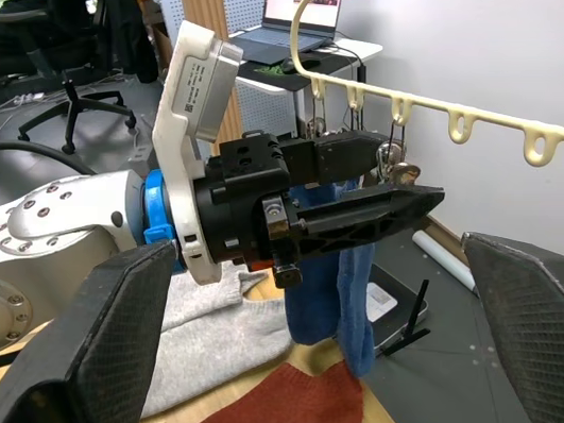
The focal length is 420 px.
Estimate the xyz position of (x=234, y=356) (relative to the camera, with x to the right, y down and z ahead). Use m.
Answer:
(-0.044, 0.132, 0.379)

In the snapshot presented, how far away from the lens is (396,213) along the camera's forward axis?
190 mm

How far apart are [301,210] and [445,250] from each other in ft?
3.78

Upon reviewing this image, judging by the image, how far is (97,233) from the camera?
18.0cm

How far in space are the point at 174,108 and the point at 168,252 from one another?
0.09m

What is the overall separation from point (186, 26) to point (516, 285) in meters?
0.14

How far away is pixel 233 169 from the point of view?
7.15 inches

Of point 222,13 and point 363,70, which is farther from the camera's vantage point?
point 363,70

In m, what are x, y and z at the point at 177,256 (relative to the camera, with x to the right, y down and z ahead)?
(-0.048, 0.021, 0.192)

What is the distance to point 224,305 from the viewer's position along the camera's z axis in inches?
16.52

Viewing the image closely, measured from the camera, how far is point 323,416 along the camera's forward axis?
13.04 inches

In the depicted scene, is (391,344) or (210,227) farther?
(391,344)

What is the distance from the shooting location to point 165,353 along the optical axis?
0.38 m

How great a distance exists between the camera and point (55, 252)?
0.17 m

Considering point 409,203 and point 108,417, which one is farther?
point 409,203

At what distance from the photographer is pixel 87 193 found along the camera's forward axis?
0.19 meters

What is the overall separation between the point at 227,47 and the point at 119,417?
13.9 cm
